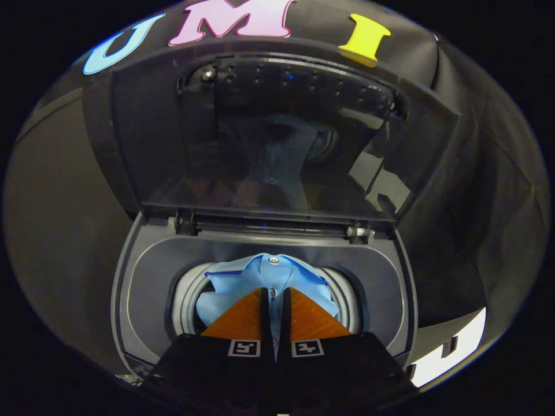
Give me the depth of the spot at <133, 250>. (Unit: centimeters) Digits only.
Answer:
17.5
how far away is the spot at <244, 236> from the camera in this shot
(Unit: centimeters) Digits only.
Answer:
21.5
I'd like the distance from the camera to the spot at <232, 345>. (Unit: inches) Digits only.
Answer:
2.3
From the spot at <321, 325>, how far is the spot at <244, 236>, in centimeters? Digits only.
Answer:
15.0
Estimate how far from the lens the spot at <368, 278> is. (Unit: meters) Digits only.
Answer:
0.222
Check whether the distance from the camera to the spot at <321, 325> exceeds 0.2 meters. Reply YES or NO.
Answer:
NO
